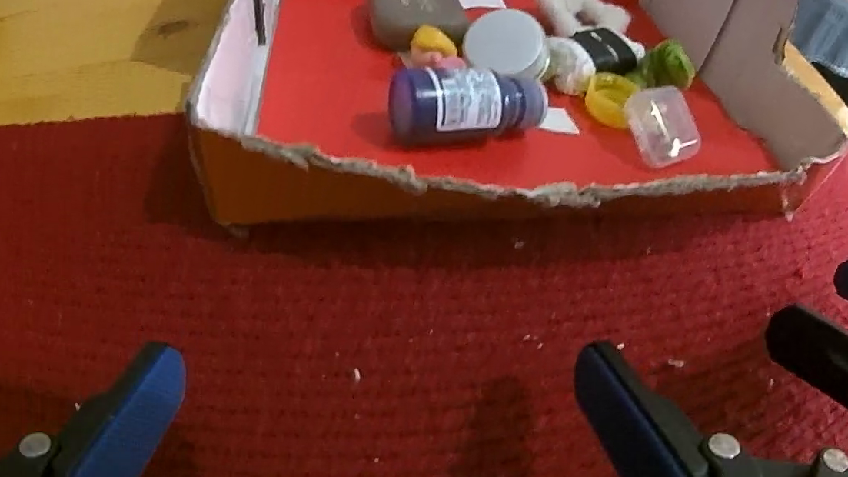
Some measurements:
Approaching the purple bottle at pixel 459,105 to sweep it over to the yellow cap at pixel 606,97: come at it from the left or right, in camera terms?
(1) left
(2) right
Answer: 1
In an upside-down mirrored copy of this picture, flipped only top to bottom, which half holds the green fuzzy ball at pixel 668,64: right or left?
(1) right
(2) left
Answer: 1
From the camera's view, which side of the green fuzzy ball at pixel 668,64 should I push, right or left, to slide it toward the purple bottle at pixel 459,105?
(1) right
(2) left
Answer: 1
